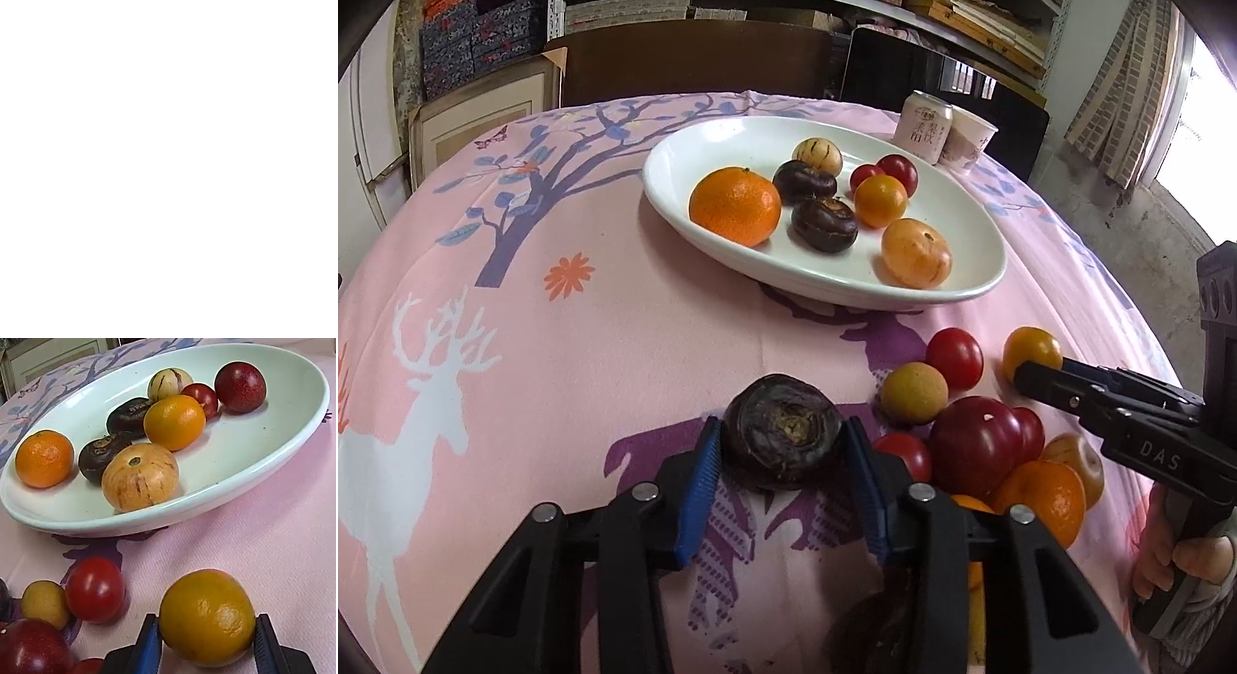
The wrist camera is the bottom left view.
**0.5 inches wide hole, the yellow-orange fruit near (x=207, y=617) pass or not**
no

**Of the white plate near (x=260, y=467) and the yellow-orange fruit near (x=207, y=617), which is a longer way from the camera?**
the white plate

